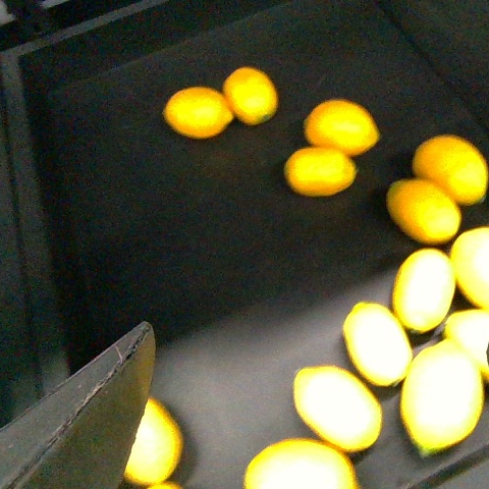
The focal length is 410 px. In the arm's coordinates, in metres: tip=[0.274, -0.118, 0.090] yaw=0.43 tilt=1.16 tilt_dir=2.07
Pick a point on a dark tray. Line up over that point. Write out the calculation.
Dark tray: pixel (166, 256)
Spot straight below the gripper: (348, 478)
Gap right in the image ≈ -0.196 m
Gap up in the image ≈ 0.235 m
Image right, in the arm's axes = (cos(yaw), sin(yaw)) = (cos(0.43), sin(0.43)) = (0.909, 0.417)
Image up, in the arm's axes = (-sin(yaw), cos(yaw)) = (-0.417, 0.909)
Move = gap right × image right + gap up × image up = -0.196 × (0.909, 0.417) + 0.235 × (-0.417, 0.909) = (-0.276, 0.132) m
Target = tip + move = (0.274, -0.118) + (-0.276, 0.132) = (-0.002, 0.014) m
Distance to move = √((-0.276)² + 0.132²) = 0.306 m
Lined up before the move (within 0.02 m)? 0.306 ≥ 0.02, so no
